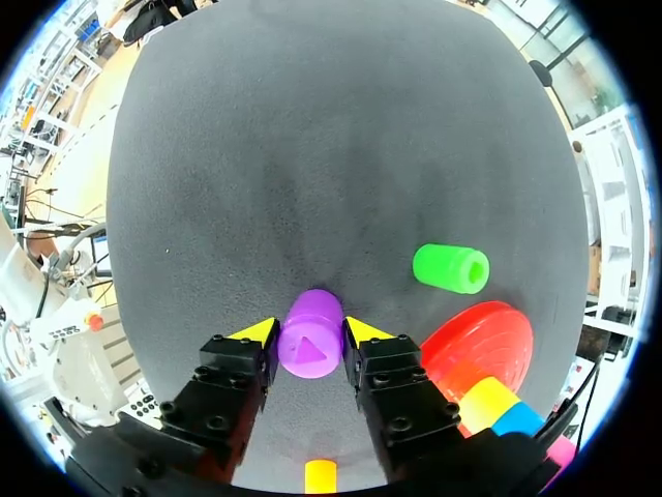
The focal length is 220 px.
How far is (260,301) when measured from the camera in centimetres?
13.8

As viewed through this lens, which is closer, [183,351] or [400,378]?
[400,378]

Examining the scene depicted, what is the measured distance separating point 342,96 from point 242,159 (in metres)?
0.089

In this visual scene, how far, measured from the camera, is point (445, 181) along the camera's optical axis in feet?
0.451

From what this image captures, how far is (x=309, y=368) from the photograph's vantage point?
3.09 inches

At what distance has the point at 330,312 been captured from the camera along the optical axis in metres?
0.099

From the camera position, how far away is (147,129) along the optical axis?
14.3 centimetres

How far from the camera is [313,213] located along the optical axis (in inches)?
5.45

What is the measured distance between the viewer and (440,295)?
0.136 m

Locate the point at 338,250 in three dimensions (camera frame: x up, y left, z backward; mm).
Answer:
(-5, -13, -138)

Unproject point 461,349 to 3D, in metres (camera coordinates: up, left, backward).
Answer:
(-0.075, -0.100, -0.114)

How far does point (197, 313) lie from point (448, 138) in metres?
0.237

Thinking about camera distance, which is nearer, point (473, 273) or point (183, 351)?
point (473, 273)

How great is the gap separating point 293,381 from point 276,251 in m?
0.097

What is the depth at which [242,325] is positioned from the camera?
13.8 centimetres

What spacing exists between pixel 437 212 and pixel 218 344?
15.2 cm

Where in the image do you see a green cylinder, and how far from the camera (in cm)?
[452,265], 9.3 cm

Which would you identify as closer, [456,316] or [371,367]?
[371,367]

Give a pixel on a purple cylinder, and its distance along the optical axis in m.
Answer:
(311, 346), 0.079 m
